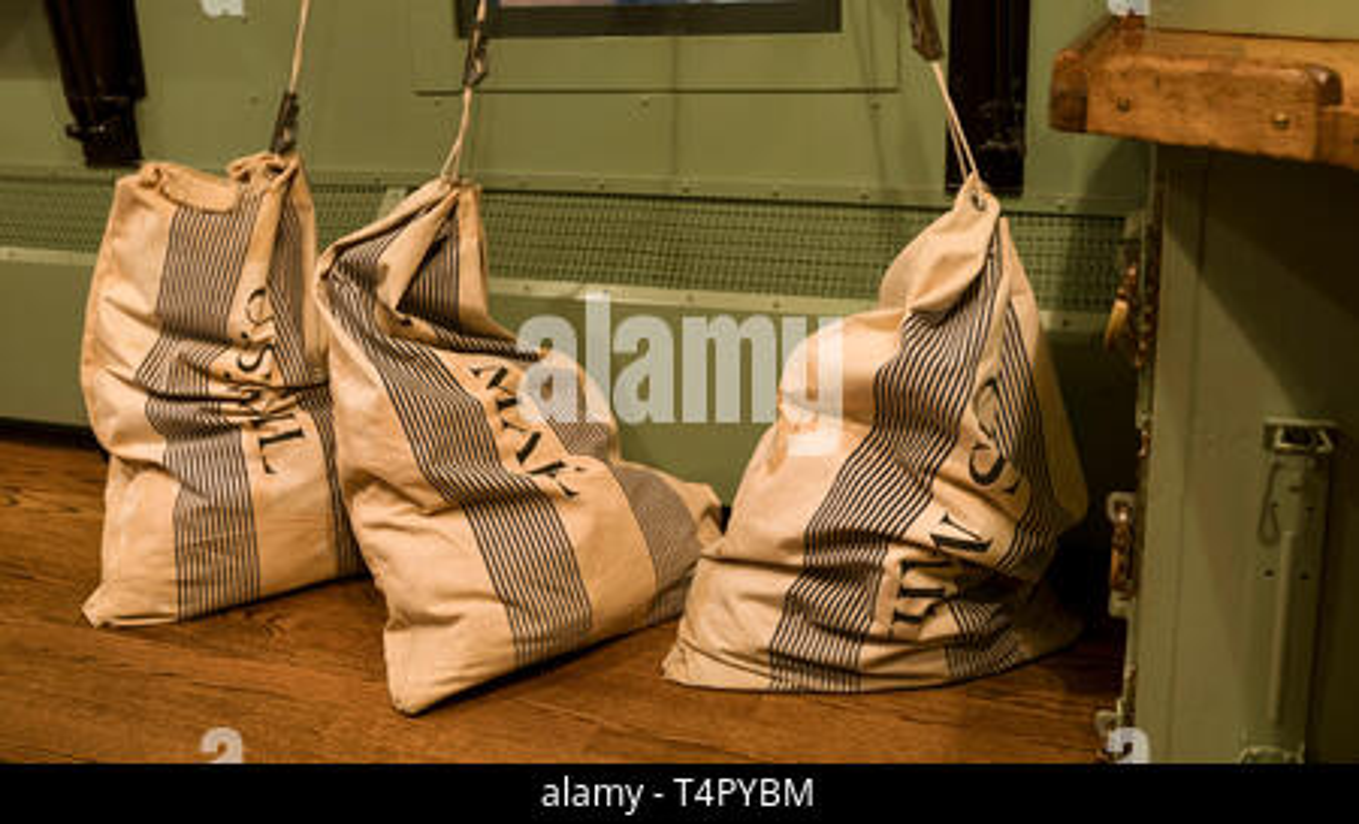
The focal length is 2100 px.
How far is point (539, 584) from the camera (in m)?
2.699
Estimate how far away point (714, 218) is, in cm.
302.8
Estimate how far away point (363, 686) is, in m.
2.708
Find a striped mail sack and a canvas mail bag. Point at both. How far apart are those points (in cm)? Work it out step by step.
Striped mail sack: at (487, 469), depth ≈ 274.2 cm
Canvas mail bag: at (901, 487), depth ≈ 258.6 cm
Difference across the image ≈ 52.3 cm
Depth difference = 274.2 - 258.6 = 15.6 cm
Total distance = √(difference across the image² + depth difference²) = √(52.3² + 15.6²) = 54.6 cm
